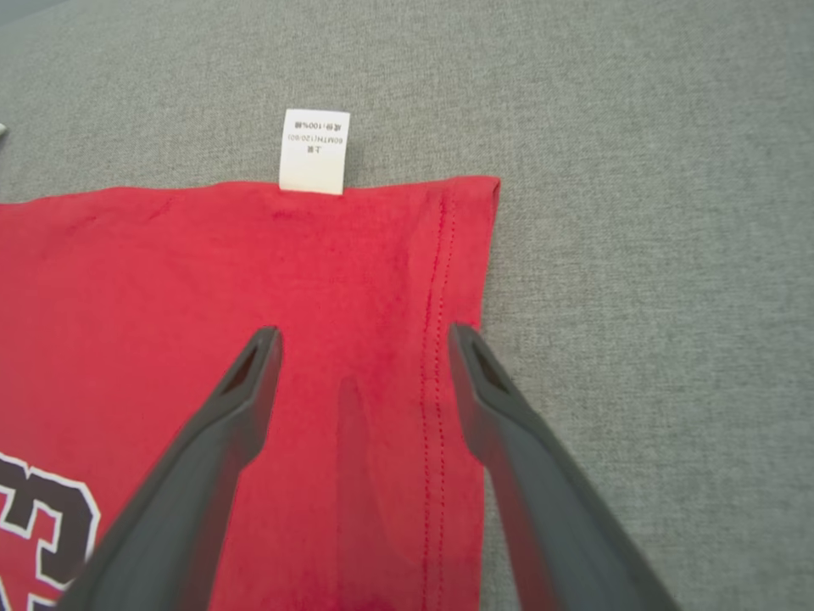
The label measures 25 mm across.
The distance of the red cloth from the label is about 93 mm.
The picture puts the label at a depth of 164 mm.
